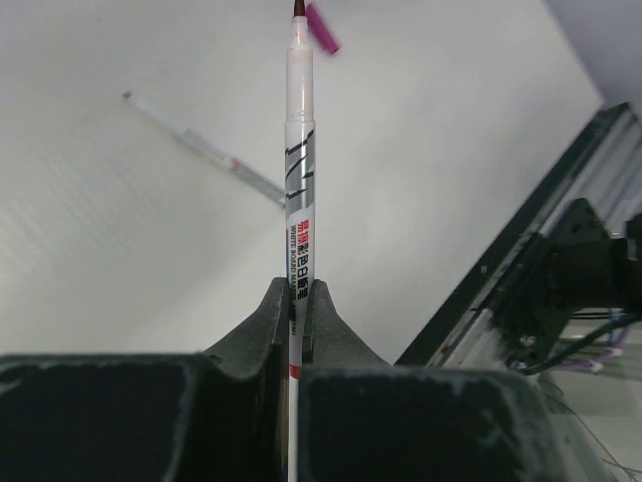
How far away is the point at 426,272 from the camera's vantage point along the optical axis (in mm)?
336

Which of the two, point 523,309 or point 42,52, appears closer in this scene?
point 42,52

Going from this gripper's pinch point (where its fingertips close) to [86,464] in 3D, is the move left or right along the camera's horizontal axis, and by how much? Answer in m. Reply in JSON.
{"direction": "left", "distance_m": 0.019}

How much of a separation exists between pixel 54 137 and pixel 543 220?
17.05 inches

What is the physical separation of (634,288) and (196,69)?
0.367 metres

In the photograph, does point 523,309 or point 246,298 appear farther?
point 523,309

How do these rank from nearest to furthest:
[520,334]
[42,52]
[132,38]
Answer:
1. [42,52]
2. [132,38]
3. [520,334]

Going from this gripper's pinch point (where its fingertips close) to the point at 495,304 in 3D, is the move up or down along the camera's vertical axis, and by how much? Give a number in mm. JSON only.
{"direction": "down", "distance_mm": 38}

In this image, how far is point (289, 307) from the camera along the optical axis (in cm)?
11.8

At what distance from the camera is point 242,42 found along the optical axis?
293mm

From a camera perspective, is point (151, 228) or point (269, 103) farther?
point (269, 103)

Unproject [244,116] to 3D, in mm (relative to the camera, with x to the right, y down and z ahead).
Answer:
(-55, -92, 285)

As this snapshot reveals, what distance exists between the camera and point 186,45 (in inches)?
10.82

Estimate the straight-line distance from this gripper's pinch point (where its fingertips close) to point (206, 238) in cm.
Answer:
13.7

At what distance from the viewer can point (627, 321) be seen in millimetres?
320

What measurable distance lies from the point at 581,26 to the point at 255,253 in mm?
522

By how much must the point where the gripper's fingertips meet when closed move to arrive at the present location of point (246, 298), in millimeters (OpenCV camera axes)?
(-51, 19, 117)

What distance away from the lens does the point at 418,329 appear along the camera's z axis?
0.325 metres

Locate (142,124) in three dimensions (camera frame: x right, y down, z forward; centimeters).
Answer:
(-11.5, -7.8, 25.4)

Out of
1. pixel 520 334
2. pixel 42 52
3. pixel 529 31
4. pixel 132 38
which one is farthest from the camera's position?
pixel 529 31

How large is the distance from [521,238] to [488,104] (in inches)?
5.56

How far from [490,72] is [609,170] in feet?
0.683

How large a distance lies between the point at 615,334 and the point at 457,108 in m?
0.299

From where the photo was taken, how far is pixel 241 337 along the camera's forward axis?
91 mm

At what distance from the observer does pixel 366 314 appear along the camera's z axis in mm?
305

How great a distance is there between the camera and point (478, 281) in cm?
36.9

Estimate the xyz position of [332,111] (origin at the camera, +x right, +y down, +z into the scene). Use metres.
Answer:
(0.010, -0.107, 0.319)
